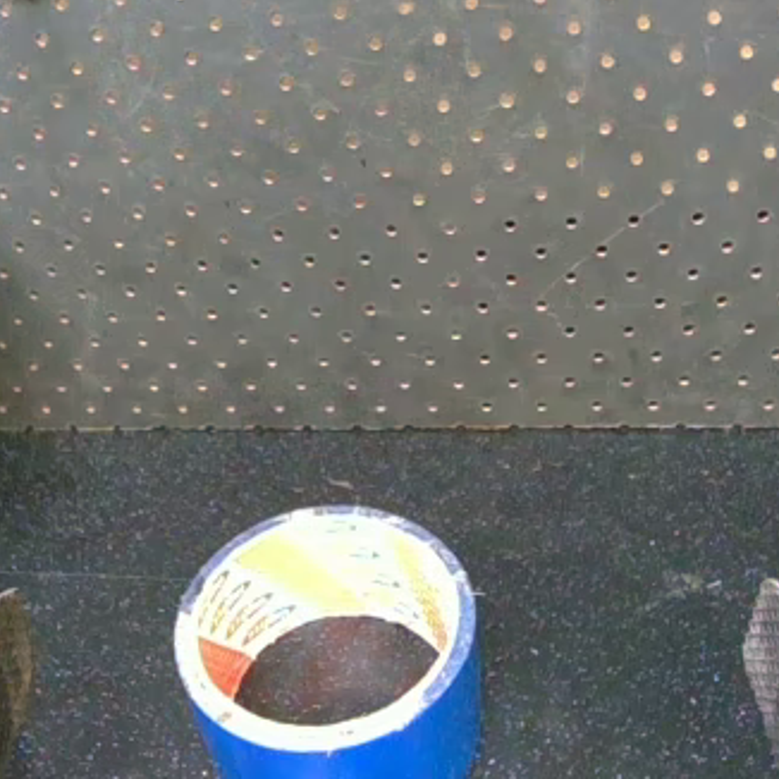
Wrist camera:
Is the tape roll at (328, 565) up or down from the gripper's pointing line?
down

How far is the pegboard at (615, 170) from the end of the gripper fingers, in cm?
approx. 26.5 cm

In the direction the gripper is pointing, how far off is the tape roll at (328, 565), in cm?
approx. 13.4 cm

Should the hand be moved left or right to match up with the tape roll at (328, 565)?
left

